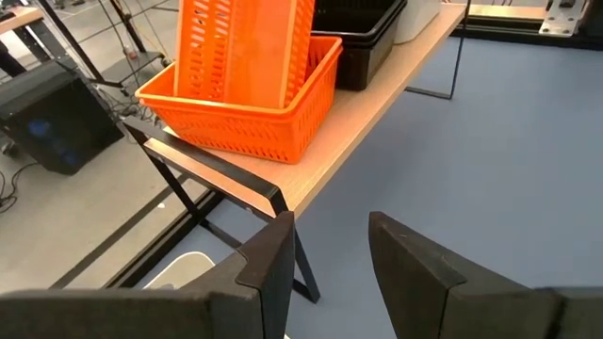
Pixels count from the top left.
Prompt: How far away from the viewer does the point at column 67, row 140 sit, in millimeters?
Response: 2135 mm

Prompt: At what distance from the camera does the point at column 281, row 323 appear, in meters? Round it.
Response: 0.08 m

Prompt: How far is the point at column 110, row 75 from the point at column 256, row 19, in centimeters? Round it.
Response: 345 cm

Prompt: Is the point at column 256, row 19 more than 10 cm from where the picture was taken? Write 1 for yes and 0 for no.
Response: 1

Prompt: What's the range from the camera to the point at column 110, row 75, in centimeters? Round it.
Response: 305 cm

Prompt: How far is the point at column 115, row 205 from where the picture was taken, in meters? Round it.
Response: 1.87 m

